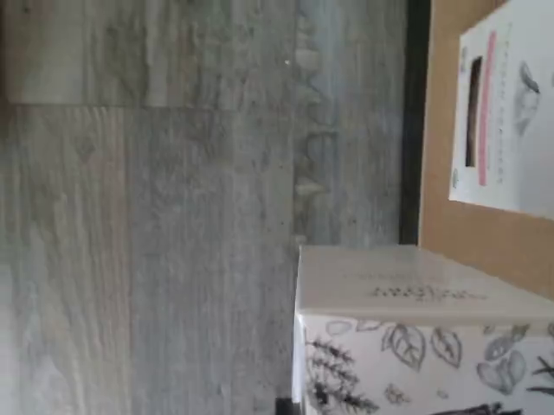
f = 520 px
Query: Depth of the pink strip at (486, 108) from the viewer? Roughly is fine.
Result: About 13 inches.
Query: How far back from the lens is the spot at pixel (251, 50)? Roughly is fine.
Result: The spot at pixel (251, 50) sits about 17 inches away.
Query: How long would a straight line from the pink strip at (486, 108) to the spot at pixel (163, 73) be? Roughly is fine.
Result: Approximately 10 inches.
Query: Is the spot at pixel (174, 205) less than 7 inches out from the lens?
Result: No.
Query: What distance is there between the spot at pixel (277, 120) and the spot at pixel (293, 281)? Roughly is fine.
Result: They're about 6 inches apart.
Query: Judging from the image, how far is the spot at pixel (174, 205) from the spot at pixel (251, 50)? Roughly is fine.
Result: approx 6 inches
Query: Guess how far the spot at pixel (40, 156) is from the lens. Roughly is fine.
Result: 17 inches.
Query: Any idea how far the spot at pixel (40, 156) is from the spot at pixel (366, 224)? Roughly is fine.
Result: Roughly 11 inches.
